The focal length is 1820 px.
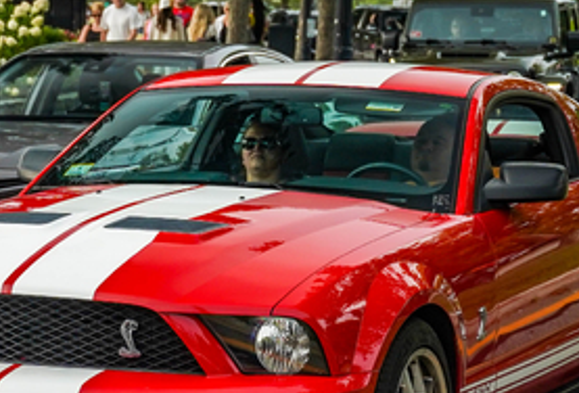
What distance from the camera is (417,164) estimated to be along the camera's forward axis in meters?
6.31

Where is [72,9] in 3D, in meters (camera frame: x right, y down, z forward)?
(-3.85, -3.31, 32.12)

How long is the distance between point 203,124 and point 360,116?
59 centimetres

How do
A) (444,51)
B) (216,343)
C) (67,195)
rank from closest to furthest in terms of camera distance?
(216,343) < (67,195) < (444,51)

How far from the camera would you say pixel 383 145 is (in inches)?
251

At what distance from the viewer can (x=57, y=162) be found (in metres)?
6.79

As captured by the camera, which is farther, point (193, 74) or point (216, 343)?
point (193, 74)

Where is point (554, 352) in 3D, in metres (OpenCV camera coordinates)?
(0.97, 0.57, 6.63)

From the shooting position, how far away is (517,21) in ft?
70.7

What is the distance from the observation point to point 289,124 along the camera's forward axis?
652 centimetres

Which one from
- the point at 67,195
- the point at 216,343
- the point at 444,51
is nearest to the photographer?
the point at 216,343

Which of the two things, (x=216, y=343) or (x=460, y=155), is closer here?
(x=216, y=343)

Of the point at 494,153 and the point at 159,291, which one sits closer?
the point at 159,291

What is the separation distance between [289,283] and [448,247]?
0.80 m

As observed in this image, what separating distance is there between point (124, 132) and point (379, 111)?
1.05 meters

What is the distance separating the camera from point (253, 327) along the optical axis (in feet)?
16.6

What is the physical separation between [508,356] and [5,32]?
2088cm

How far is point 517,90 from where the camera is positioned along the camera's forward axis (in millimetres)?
6966

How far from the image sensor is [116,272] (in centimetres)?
518

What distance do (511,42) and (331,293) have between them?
54.2 ft

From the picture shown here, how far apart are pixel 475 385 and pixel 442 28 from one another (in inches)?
630

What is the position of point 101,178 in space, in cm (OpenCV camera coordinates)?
(-69, -6, 660)

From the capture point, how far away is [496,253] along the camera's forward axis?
240 inches
